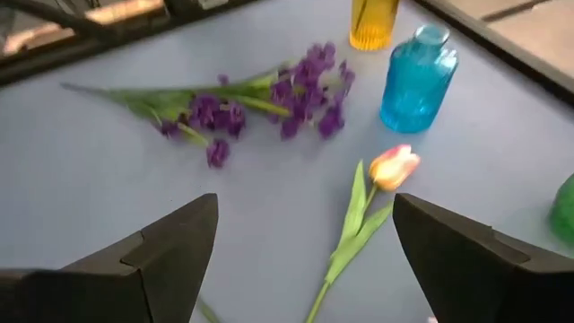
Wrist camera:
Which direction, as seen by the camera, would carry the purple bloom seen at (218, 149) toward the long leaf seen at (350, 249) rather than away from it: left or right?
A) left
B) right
B
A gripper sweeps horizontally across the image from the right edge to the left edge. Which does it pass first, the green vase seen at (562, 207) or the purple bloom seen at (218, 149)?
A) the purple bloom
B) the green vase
B
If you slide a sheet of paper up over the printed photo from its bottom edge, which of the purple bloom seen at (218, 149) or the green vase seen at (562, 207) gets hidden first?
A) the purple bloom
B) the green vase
B
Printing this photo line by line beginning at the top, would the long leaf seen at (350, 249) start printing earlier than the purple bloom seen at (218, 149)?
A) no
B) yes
A
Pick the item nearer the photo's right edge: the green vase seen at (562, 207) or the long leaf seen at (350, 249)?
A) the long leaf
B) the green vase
B
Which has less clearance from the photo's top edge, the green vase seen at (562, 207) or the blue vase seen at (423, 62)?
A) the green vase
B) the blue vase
B
